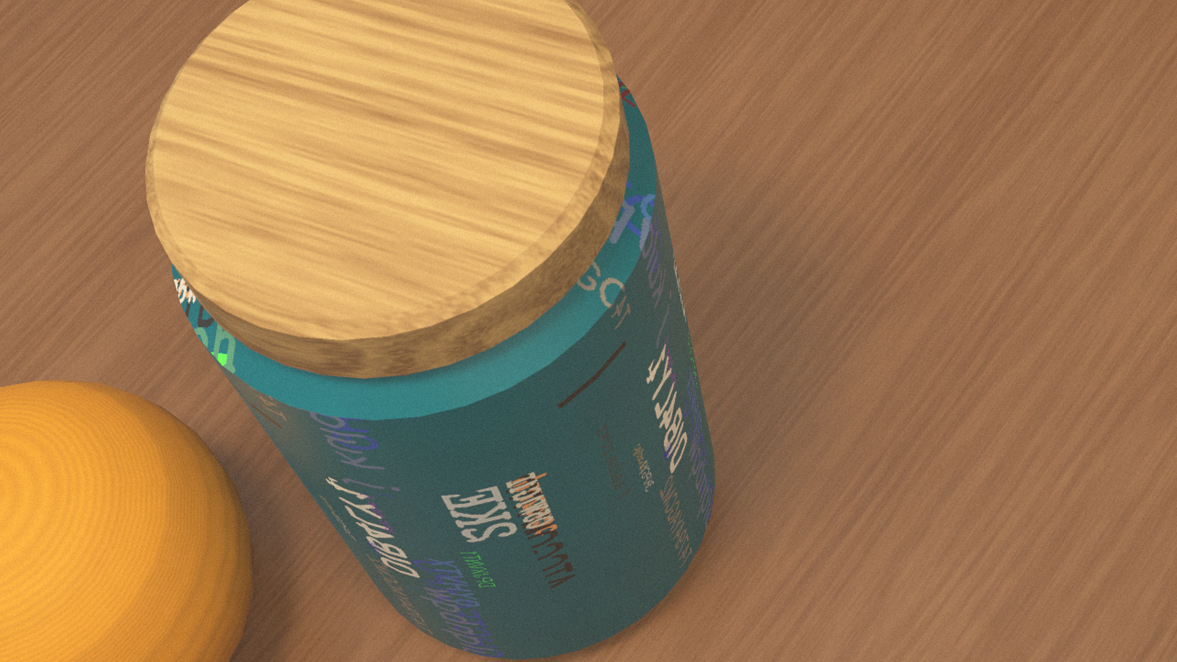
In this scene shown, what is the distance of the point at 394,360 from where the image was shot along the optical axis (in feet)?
0.753

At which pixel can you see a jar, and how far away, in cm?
(447, 302), 22.3 cm

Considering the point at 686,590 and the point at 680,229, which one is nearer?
the point at 686,590

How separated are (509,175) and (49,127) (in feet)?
0.765

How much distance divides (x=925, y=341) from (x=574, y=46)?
144 mm

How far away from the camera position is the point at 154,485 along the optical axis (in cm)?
30.1

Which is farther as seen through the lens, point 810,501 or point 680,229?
point 680,229

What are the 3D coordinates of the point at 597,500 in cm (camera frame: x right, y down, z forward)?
(0.1, 2.8, 28.0)

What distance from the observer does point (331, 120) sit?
0.241 m

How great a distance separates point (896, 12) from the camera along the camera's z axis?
402 millimetres

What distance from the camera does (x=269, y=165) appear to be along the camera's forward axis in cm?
23.9

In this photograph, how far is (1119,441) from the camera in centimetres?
33.9

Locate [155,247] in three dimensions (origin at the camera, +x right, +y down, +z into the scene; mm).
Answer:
(-104, -20, 401)

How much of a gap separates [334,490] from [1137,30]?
8.95 inches

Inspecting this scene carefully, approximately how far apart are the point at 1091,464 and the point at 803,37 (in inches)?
5.04

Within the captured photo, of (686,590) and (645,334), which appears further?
(686,590)

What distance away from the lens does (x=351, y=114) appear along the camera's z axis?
24.1cm

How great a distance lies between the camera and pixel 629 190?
9.75 inches
